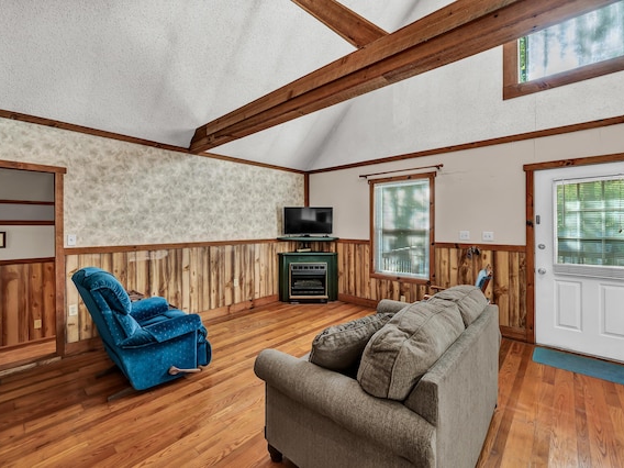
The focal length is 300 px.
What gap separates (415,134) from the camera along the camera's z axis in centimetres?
432

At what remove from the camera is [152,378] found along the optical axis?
96.0 inches

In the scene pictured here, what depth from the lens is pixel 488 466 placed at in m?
1.73

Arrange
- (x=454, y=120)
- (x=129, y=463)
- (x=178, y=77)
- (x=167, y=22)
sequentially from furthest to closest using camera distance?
(x=454, y=120) > (x=178, y=77) > (x=167, y=22) > (x=129, y=463)

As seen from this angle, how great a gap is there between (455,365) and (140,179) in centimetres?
374

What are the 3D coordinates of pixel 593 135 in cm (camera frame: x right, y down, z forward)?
(284, -99, 313)

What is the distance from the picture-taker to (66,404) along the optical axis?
2282 millimetres

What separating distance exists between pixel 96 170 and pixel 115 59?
1183 mm

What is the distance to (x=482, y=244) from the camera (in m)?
3.84

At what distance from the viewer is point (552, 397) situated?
2.43 m

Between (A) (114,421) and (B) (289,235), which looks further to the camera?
(B) (289,235)

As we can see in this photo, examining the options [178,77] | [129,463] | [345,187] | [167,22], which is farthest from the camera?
[345,187]

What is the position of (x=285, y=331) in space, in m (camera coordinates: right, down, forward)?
(-0.34, 1.23, 3.82)

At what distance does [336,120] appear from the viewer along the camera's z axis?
5.00 meters

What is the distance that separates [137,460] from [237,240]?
321 cm

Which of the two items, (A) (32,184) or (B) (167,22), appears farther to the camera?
(A) (32,184)

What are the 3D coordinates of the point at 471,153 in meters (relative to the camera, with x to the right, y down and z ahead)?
(2.03, -1.02, 3.90)

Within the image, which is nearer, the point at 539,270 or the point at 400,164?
the point at 539,270

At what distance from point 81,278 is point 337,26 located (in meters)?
2.82

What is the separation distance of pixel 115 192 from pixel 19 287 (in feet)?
5.11

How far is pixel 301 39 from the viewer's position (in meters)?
3.43

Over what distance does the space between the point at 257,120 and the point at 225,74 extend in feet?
2.60

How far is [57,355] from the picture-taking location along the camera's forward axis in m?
3.04
